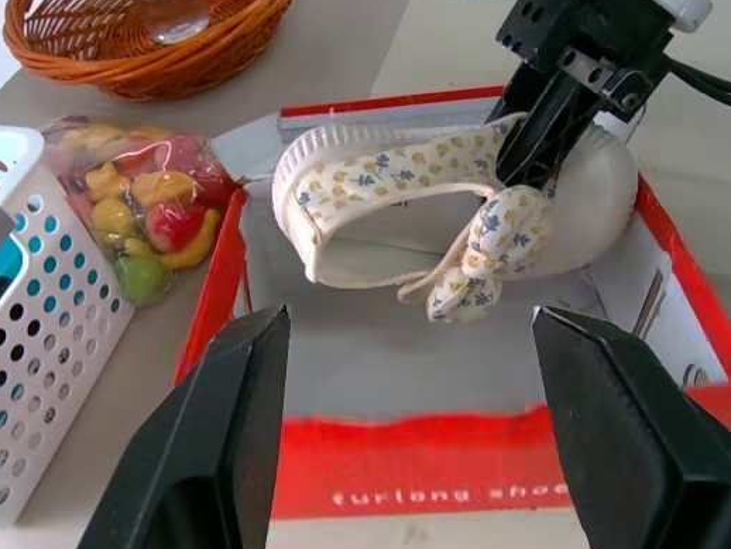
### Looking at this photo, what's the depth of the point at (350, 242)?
roughly 24.6 cm

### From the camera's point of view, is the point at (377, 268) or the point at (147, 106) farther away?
the point at (147, 106)

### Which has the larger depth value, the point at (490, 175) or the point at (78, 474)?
the point at (78, 474)

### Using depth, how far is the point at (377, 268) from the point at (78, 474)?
roughly 20.3 cm

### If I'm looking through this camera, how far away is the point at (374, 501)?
roughly 24.5 cm

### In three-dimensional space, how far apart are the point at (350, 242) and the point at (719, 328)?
roughly 14.9 cm

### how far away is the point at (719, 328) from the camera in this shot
roughly 20.6 cm

